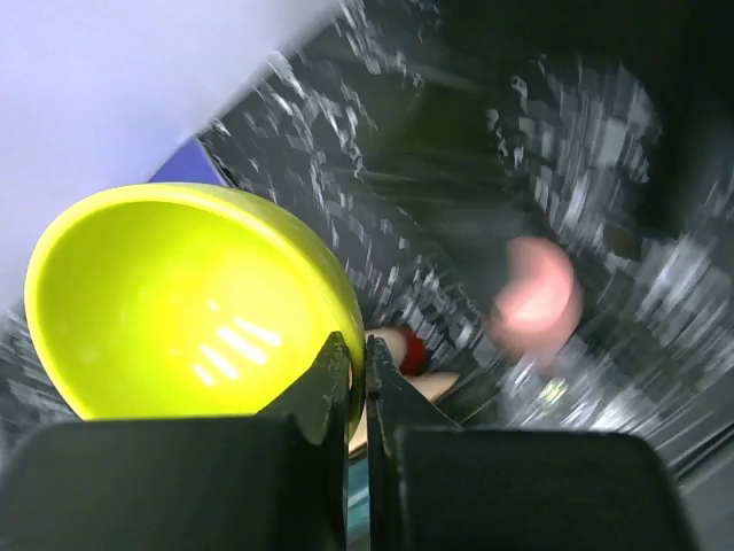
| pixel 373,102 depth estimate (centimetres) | 62.7 |
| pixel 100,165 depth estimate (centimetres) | 66.8 |
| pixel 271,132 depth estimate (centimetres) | 66.7 |
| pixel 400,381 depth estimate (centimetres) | 10.2 |
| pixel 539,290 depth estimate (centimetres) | 34.1 |
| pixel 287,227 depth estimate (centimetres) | 12.8 |
